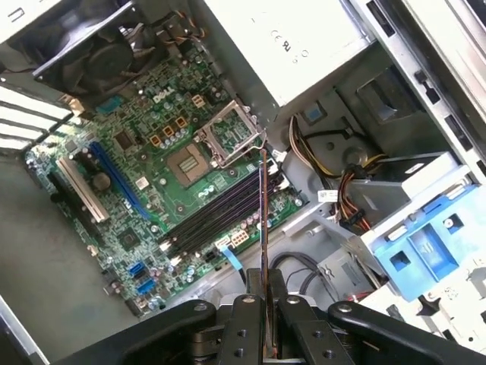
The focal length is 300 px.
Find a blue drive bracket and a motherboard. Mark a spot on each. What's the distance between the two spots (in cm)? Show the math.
Blue drive bracket: pixel (448, 231), depth: about 19.8 cm
Motherboard: pixel (150, 175), depth: about 35.5 cm
Gap in the image plane: about 25.0 cm
Depth gap = 35.5 - 19.8 = 15.7 cm
Distance = sqrt(gap in the image plane^2 + depth gap^2) = sqrt(25.0^2 + 15.7^2) = 29.5 cm
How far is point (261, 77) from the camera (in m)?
0.208
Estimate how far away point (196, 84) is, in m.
0.350
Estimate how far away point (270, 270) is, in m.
0.164
